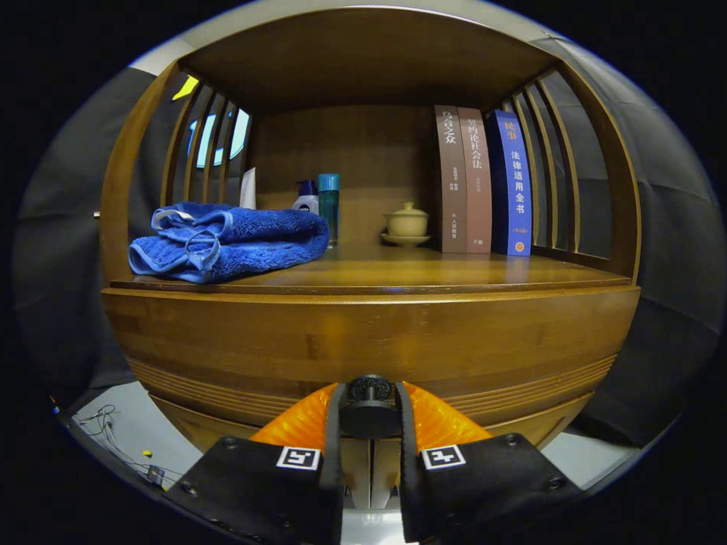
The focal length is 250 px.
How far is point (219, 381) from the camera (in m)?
0.154
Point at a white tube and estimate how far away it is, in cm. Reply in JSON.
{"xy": [248, 188], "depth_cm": 37.9}
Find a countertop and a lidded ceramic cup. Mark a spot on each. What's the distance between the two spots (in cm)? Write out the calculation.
Countertop: pixel (412, 274), depth ≈ 18.8 cm
Lidded ceramic cup: pixel (407, 223), depth ≈ 38.3 cm
Offset in the image plane ≈ 10.3 cm
Depth offset = 38.3 - 18.8 = 19.5 cm
Total distance = √(offset in the image plane² + depth offset²) = √(10.3² + 19.5²) = 22.1 cm
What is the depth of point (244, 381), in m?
0.155
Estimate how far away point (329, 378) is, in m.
0.155
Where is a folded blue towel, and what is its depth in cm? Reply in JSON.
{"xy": [227, 241], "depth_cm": 17.0}
